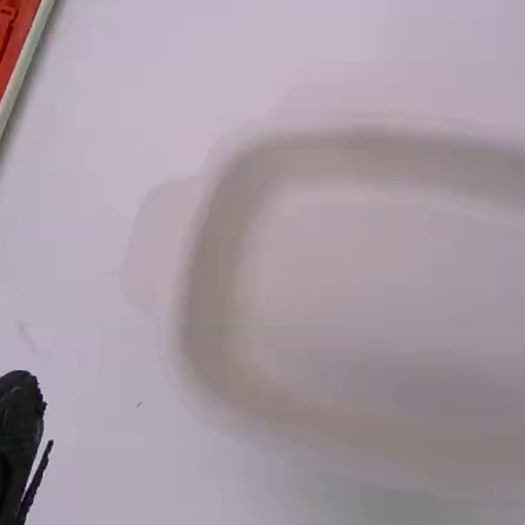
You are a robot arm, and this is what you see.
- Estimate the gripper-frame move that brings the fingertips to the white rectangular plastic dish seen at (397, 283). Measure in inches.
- 1.8 inches to the right, 2.9 inches down, 5.6 inches forward.
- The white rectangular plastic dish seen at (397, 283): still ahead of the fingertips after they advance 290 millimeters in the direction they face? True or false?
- False.
